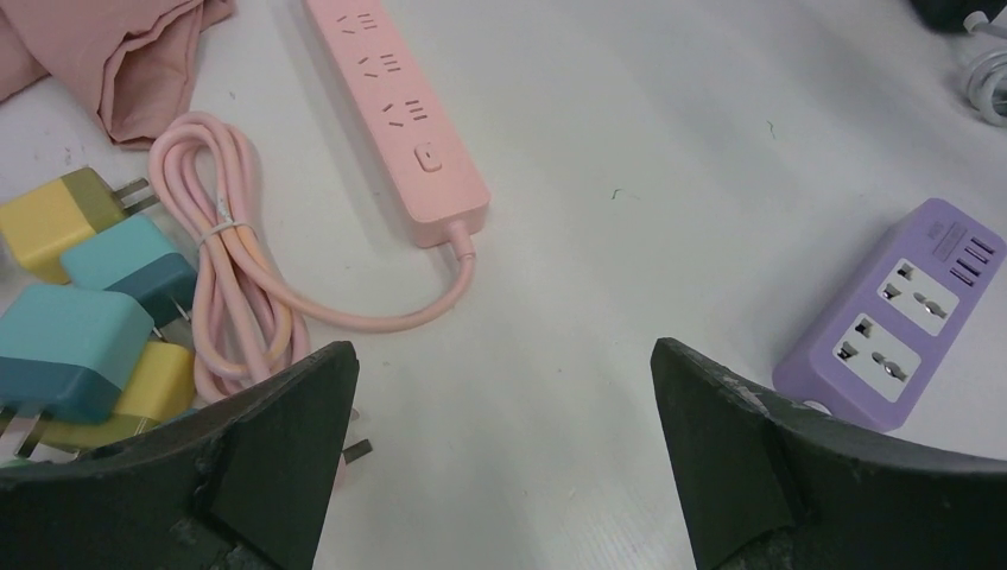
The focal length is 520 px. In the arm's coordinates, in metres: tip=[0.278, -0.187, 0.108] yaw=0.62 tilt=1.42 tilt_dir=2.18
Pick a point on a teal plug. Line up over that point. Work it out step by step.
Teal plug: at (127, 261)
Where the gripper would land: (489, 438)
Error right in the picture ~ -0.163 m
Error up in the picture ~ 0.066 m
Picture right, in the arm's axes = (cos(yaw), sin(yaw)) = (cos(0.62), sin(0.62)) = (0.814, 0.581)
Picture up, in the arm's axes = (-sin(yaw), cos(yaw)) = (-0.581, 0.814)
Move = error right * picture right + error up * picture up = -0.163 * (0.814, 0.581) + 0.066 * (-0.581, 0.814) = (-0.171, -0.041) m
New position = tip + move = (0.278, -0.187) + (-0.171, -0.041) = (0.107, -0.228) m
Distance to move = sqrt((-0.171)**2 + (-0.041)**2) = 0.176 m
Lined up before moving (within 0.02 m)? 0.176 >= 0.02, so no
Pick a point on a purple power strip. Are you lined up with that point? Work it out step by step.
Purple power strip: at (861, 362)
Where the gripper would land: (489, 438)
Error right in the picture ~ 0.172 m
Error up in the picture ~ 0.029 m
Picture right, in the arm's axes = (cos(yaw), sin(yaw)) = (cos(0.62), sin(0.62)) = (0.814, 0.581)
Picture up, in the arm's axes = (-sin(yaw), cos(yaw)) = (-0.581, 0.814)
Move = error right * picture right + error up * picture up = 0.172 * (0.814, 0.581) + 0.029 * (-0.581, 0.814) = (0.123, 0.124) m
New position = tip + move = (0.278, -0.187) + (0.123, 0.124) = (0.401, -0.063) m
Distance to move = sqrt(0.123**2 + 0.124**2) = 0.175 m
Lined up (within 0.02 m)? 0.175 >= 0.02, so no
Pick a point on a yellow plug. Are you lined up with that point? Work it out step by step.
Yellow plug: at (158, 392)
Where the gripper would land: (489, 438)
Error right in the picture ~ -0.133 m
Error up in the picture ~ 0.008 m
Picture right, in the arm's axes = (cos(yaw), sin(yaw)) = (cos(0.62), sin(0.62)) = (0.814, 0.581)
Picture up, in the arm's axes = (-sin(yaw), cos(yaw)) = (-0.581, 0.814)
Move = error right * picture right + error up * picture up = -0.133 * (0.814, 0.581) + 0.008 * (-0.581, 0.814) = (-0.113, -0.071) m
New position = tip + move = (0.278, -0.187) + (-0.113, -0.071) = (0.165, -0.258) m
Distance to move = sqrt((-0.113)**2 + (-0.071)**2) = 0.133 m
Lined up (within 0.02 m)? 0.133 >= 0.02, so no
